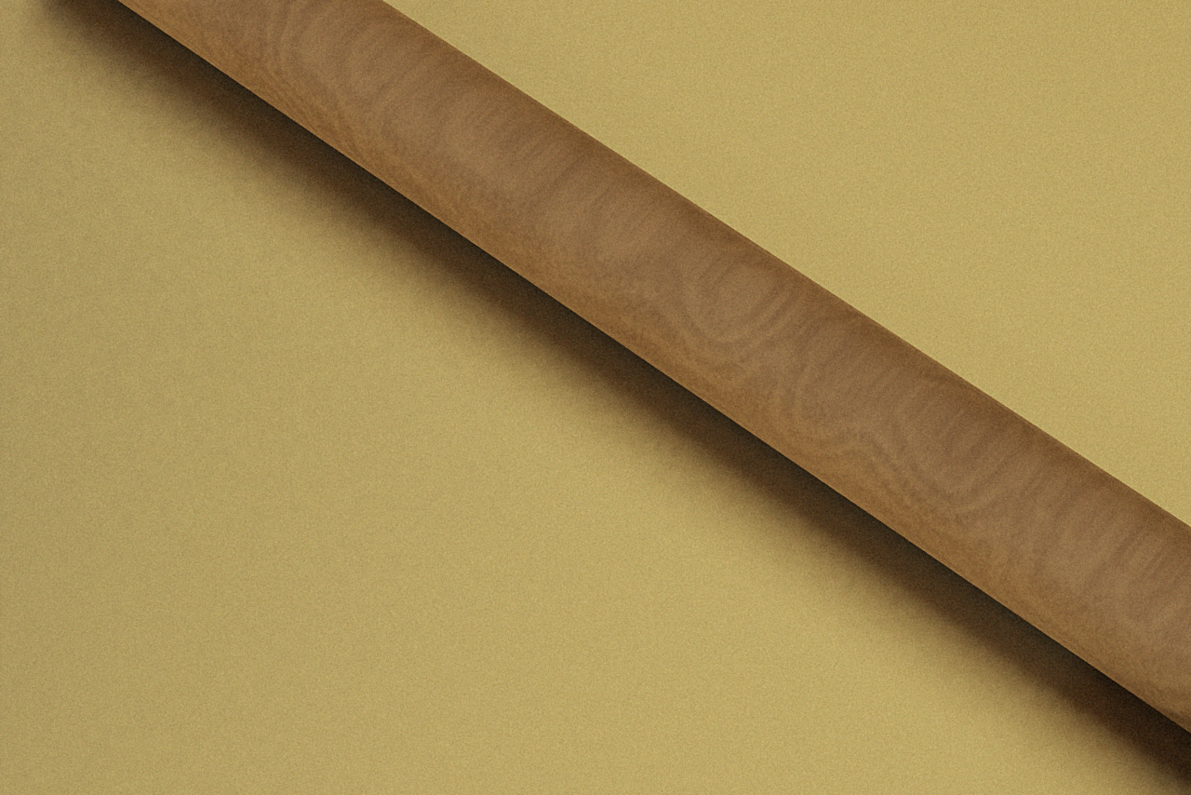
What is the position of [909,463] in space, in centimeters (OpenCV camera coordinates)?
(4.6, 1.0, 36.6)

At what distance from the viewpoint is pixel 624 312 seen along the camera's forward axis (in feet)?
1.26

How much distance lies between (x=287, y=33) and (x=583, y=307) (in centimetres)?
6.8

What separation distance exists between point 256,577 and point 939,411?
10.7cm

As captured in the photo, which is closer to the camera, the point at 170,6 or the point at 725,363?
the point at 725,363

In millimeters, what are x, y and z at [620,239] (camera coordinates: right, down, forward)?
(4, -24, 384)

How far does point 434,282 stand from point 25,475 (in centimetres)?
7.3

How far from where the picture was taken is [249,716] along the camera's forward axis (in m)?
0.37

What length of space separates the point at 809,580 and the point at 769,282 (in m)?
0.05

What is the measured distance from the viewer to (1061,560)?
1.172ft

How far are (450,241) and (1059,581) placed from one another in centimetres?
11.9

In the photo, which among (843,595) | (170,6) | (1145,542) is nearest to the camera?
(1145,542)

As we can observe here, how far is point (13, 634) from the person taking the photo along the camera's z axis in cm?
37.7

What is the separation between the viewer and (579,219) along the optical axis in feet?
1.27

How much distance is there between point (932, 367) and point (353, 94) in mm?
104

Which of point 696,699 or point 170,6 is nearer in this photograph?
point 696,699

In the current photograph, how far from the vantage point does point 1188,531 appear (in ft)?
1.18

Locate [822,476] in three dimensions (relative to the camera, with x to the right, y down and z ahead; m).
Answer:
(0.035, 0.012, 0.378)

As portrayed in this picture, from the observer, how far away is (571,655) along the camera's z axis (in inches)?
14.76

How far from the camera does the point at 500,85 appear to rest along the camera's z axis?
40.1 centimetres

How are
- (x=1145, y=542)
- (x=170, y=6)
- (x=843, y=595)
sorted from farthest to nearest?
(x=170, y=6), (x=843, y=595), (x=1145, y=542)

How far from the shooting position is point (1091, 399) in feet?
1.31

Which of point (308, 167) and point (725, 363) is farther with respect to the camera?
point (308, 167)
